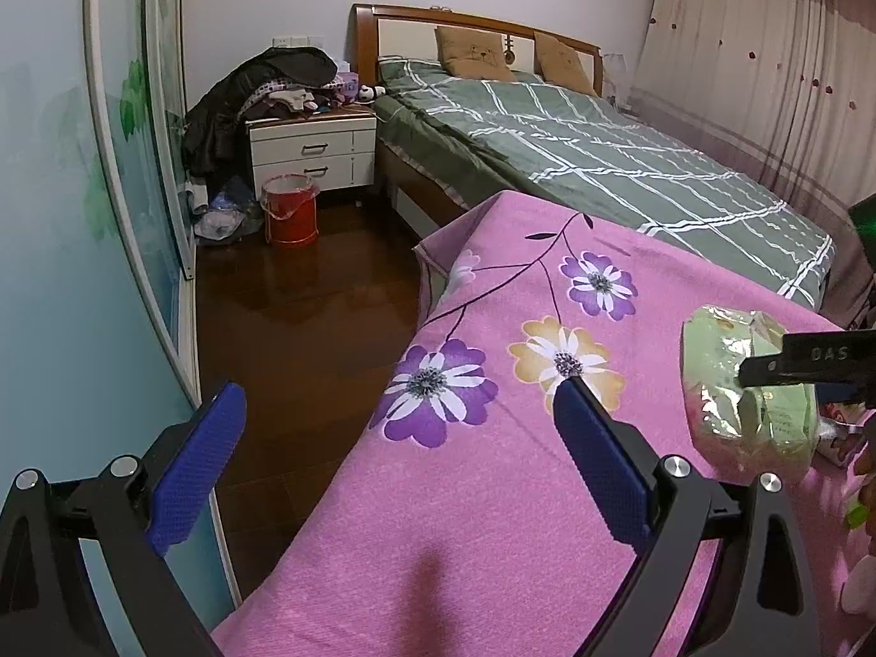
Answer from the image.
> If a hook dragged the bucket located at (288, 210) horizontally until it reached the nearer side edge of the picture, would it move left or right?
Left
> If the bucket located at (288, 210) were pushed to the left in the image, would it end up nearer the photo's centre?
No
